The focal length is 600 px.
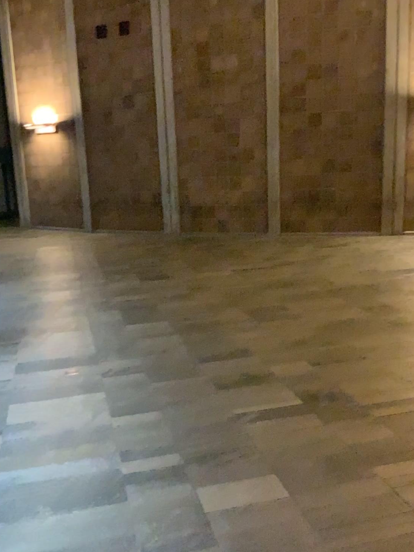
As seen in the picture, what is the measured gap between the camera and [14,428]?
3427 mm

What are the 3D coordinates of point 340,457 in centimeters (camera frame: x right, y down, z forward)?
(66, 90, 297)

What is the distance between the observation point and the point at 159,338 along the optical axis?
482 cm

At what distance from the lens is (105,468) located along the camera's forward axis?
296 cm

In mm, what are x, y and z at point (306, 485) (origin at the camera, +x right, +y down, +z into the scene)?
(450, 954, 2736)

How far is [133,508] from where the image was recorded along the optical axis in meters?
2.62

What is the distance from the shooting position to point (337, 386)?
3818 millimetres

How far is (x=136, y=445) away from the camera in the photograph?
3166mm

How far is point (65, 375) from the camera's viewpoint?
13.7ft

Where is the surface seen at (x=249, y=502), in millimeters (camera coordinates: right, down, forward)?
(185, 988, 2623)

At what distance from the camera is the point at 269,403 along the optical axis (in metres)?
3.62

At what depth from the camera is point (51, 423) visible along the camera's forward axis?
11.4ft
